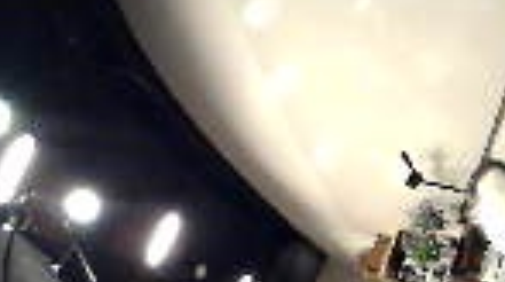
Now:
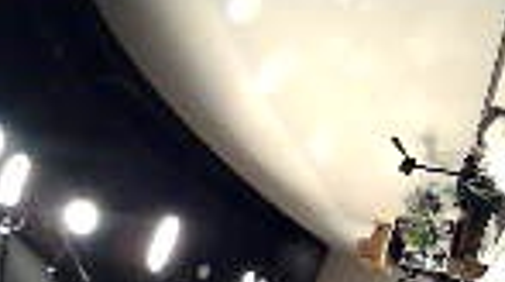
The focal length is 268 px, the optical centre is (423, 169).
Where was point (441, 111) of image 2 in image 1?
[450, 128]
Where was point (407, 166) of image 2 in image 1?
[413, 181]
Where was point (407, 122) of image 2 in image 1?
[415, 137]
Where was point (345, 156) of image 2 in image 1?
[351, 166]
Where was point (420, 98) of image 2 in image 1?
[430, 113]
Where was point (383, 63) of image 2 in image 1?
[395, 77]
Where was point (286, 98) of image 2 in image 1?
[297, 104]
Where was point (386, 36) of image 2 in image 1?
[400, 50]
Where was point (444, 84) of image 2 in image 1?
[455, 101]
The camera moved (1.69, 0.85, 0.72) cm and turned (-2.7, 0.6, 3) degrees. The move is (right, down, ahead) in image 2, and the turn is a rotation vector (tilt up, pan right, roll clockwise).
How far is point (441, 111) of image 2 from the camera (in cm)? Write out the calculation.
Match in image 1: (450, 128)
Lens distortion: small
With the camera's turn undone = (450, 128) rotated by (2.7, -0.6, -3) degrees = (445, 114)
Parallax in x = 445 - 441 = 4 px, too small to triangulate
Depth ~ 123.3 cm
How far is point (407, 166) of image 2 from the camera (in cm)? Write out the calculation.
Match in image 1: (413, 181)
Lens distortion: small
With the camera's turn undone = (413, 181) rotated by (2.7, -0.6, -3) degrees = (411, 169)
Parallax in x = 411 - 407 = 4 px, too small to triangulate
Depth ~ 149.6 cm
